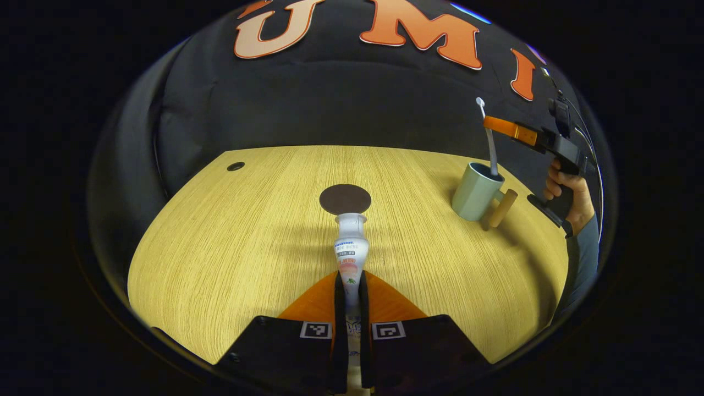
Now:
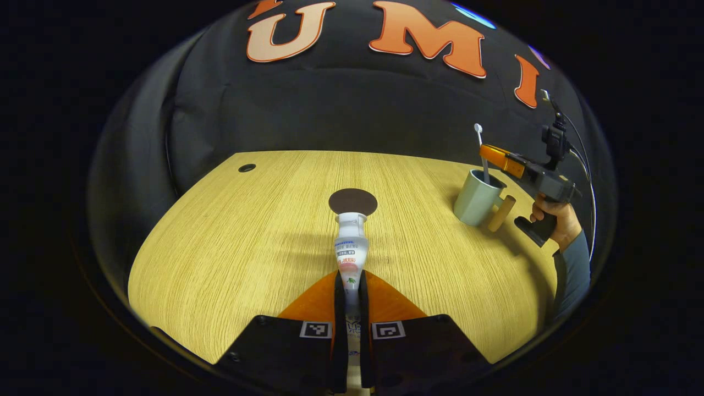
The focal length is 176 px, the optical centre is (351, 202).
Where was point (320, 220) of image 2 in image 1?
[311, 220]
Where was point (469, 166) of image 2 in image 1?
[467, 158]
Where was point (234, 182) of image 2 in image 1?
[223, 181]
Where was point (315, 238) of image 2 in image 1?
[306, 239]
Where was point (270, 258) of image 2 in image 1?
[259, 261]
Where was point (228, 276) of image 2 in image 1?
[217, 282]
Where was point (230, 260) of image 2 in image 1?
[218, 265]
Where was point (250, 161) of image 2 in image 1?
[239, 159]
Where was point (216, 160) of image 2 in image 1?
[206, 160]
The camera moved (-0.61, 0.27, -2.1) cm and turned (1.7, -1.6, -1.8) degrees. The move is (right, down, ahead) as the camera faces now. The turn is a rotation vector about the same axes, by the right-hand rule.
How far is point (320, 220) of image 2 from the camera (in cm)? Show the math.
Same point in image 1: (311, 220)
Lens distortion: small
Corrected for the turn = (311, 220) rotated by (-1.7, 1.6, 1.8) degrees = (315, 224)
Parallax in x = 315 - 320 = -5 px, too small to triangulate
Depth: about 31.3 cm
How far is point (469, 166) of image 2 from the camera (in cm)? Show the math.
Same point in image 1: (467, 158)
Lens distortion: too large to triangulate
Depth: about 63.0 cm
